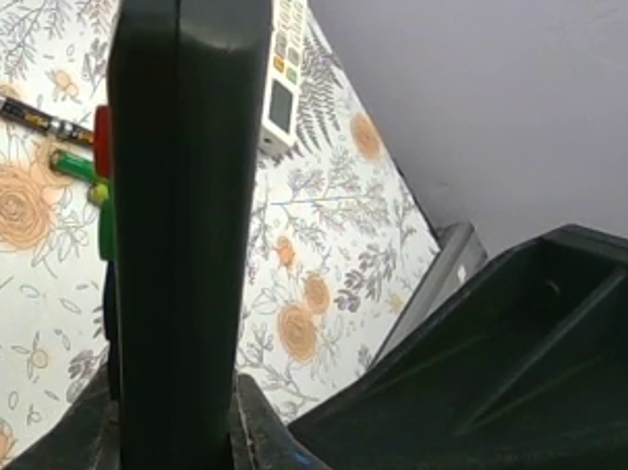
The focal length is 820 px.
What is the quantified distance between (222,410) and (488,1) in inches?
25.02

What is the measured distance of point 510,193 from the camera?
29.50 inches

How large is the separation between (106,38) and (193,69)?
44.1 centimetres

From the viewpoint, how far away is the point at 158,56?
0.213ft

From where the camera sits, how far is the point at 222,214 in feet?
0.249

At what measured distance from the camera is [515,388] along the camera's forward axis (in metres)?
0.154

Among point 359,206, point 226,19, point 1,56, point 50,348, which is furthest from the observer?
point 359,206

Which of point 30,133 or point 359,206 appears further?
point 359,206

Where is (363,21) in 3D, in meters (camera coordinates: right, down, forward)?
(0.040, -0.181, 0.721)

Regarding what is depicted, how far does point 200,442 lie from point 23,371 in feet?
0.976

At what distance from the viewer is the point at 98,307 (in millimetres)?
413

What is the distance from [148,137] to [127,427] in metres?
0.041

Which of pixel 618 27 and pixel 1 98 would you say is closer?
pixel 1 98

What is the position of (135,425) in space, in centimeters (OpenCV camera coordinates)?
(-2.1, 2.2, 9.3)

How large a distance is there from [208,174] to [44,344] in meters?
0.334

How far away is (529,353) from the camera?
0.158 meters

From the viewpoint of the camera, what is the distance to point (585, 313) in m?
0.162

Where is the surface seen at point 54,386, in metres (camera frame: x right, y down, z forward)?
(-0.124, 0.073, 0.376)

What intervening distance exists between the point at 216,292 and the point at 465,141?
0.679 m

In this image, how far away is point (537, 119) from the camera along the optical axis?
2.331 feet

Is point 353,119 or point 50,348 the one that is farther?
point 353,119

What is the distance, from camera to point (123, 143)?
70 millimetres

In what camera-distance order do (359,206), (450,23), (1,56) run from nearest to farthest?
(1,56) < (359,206) < (450,23)
